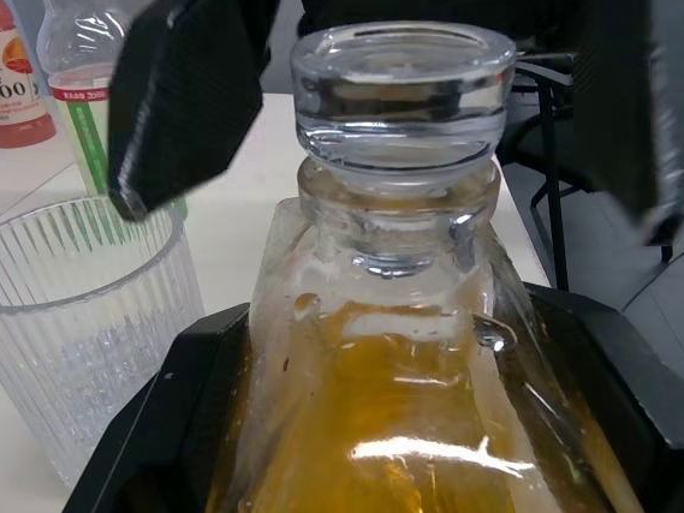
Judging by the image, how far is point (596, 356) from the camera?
64mm

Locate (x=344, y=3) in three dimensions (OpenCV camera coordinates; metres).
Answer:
(0.001, -0.059, 0.111)

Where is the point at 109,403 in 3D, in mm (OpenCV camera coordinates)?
(-71, 45, 143)

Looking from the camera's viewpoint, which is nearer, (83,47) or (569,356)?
(569,356)

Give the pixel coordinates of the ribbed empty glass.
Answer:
(71, 327)

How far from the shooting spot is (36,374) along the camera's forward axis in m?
0.13

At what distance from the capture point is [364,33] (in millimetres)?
72

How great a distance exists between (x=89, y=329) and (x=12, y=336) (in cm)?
2.0

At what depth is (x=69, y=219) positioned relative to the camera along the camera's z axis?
6.80 inches

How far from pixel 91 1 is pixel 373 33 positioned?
0.26m

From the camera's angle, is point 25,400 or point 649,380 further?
point 25,400

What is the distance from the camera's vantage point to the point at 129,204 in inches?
2.44

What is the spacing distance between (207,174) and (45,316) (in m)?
0.08

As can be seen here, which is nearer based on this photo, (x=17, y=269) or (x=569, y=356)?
(x=569, y=356)

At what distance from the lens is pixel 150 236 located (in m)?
0.18

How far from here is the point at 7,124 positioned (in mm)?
460

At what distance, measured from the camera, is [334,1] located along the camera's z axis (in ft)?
0.36

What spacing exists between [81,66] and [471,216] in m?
0.28
